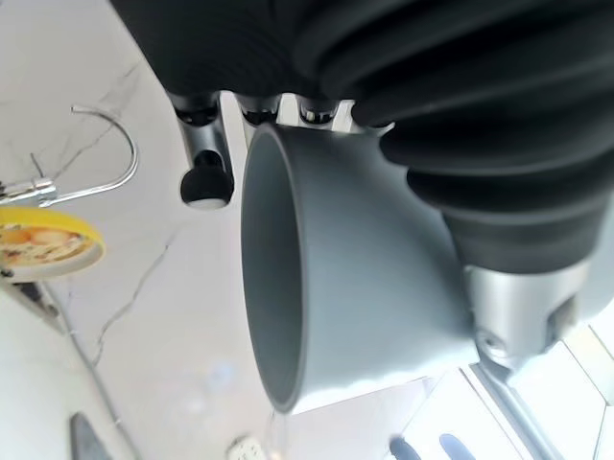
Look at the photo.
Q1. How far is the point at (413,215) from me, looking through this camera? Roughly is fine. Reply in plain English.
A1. From the viewpoint of this photo, the point at (413,215) is 9 cm away.

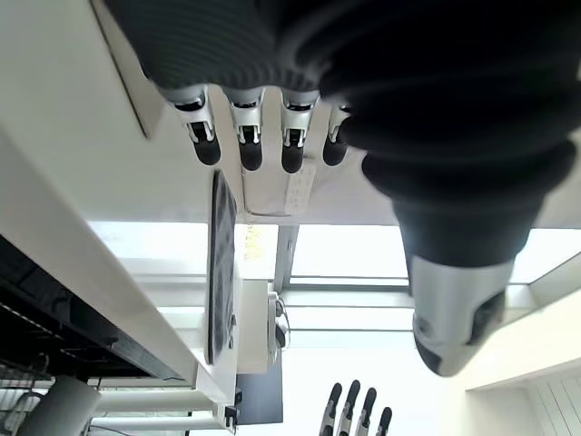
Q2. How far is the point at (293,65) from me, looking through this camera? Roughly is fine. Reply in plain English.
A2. From the viewpoint of this photo, the point at (293,65) is 6 cm away.

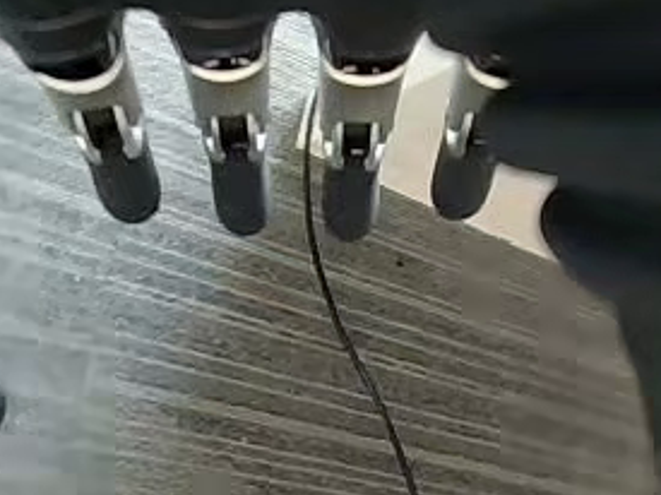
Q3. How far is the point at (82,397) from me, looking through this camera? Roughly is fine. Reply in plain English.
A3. From the viewpoint of this photo, the point at (82,397) is 60 cm away.

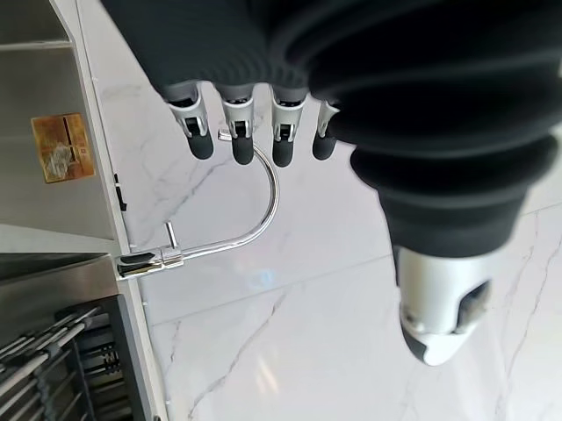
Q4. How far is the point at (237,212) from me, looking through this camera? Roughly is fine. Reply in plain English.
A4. From the viewpoint of this photo, the point at (237,212) is 65 cm away.

